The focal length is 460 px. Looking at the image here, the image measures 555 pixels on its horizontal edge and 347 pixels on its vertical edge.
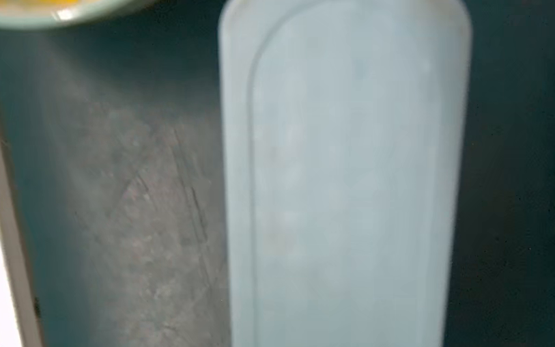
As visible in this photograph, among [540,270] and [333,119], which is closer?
[333,119]

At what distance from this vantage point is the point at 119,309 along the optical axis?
18.2 cm

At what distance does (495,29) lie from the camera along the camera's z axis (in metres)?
0.17

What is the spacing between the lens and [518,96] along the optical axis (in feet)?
0.56

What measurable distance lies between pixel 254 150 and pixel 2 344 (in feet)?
0.55

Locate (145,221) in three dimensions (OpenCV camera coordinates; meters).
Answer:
(-0.051, 0.018, 0.184)

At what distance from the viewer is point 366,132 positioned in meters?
0.07

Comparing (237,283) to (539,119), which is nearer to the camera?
(237,283)

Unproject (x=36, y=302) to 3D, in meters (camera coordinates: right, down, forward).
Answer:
(-0.095, 0.048, 0.187)

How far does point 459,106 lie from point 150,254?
141 mm

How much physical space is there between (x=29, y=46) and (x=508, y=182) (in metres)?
0.20

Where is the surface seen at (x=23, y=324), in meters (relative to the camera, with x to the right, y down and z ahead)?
(-0.100, 0.056, 0.186)

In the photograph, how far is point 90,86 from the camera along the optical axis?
19.3cm

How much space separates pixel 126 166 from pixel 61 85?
0.134 feet

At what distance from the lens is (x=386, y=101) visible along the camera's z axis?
7.0cm

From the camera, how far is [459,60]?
0.235 feet

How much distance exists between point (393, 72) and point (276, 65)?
1.8cm

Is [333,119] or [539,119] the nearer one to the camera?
[333,119]

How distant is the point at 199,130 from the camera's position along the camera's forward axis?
0.18m

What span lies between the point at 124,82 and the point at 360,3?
0.14 meters

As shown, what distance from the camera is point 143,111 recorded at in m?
0.19
